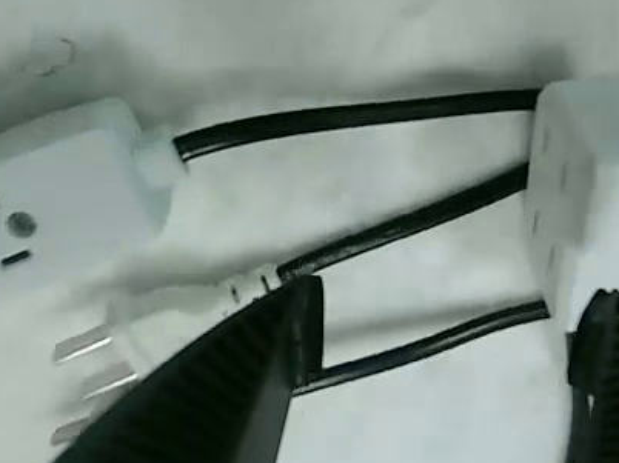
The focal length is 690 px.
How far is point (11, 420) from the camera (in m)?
0.175
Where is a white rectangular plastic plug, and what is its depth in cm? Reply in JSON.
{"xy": [48, 199], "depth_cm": 13.3}
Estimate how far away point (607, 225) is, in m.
0.129
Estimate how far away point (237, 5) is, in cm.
14.3
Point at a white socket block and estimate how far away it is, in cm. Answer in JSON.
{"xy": [605, 140], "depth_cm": 12.7}
